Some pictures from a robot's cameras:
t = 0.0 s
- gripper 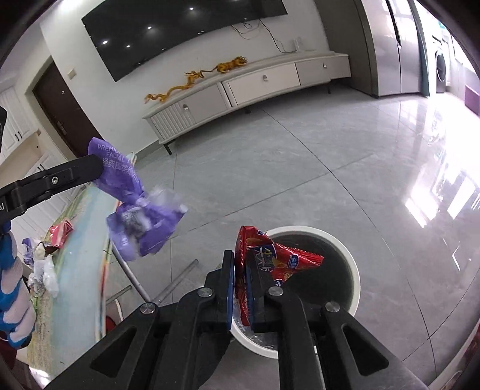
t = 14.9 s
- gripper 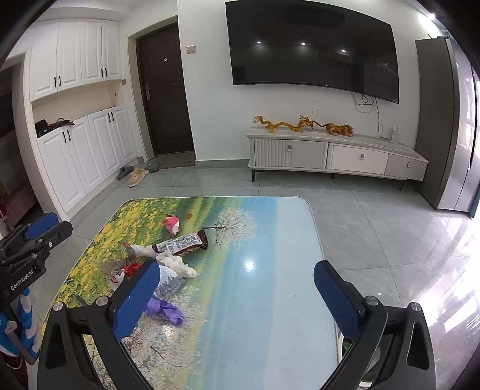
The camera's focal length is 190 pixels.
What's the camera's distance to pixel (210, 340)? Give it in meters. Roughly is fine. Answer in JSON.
{"estimate_m": 0.21}
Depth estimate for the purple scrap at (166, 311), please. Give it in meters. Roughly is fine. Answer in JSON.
{"estimate_m": 0.23}
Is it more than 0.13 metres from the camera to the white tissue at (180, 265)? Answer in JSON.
{"estimate": true}
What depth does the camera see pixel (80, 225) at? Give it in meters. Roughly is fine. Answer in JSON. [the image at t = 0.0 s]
{"estimate_m": 0.29}
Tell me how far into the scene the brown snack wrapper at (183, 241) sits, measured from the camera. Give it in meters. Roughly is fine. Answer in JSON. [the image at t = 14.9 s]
{"estimate_m": 0.33}
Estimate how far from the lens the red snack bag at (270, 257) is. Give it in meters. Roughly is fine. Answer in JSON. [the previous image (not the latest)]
{"estimate_m": 0.12}
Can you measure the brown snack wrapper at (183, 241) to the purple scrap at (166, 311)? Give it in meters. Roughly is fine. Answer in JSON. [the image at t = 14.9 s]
{"estimate_m": 0.14}
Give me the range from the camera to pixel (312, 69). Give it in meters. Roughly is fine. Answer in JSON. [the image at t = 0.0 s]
{"estimate_m": 1.09}
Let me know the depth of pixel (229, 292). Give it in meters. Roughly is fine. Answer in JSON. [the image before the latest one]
{"estimate_m": 0.08}
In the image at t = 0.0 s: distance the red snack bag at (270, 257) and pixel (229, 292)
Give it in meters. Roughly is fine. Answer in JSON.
{"estimate_m": 0.05}
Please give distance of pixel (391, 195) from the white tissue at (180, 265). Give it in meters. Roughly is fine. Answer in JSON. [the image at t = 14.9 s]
{"estimate_m": 1.77}
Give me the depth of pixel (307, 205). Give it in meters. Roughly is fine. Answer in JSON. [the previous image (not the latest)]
{"estimate_m": 0.69}
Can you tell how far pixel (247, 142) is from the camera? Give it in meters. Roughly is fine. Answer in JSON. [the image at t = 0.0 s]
{"estimate_m": 1.11}
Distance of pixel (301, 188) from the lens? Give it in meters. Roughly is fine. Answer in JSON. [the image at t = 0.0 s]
{"estimate_m": 0.75}
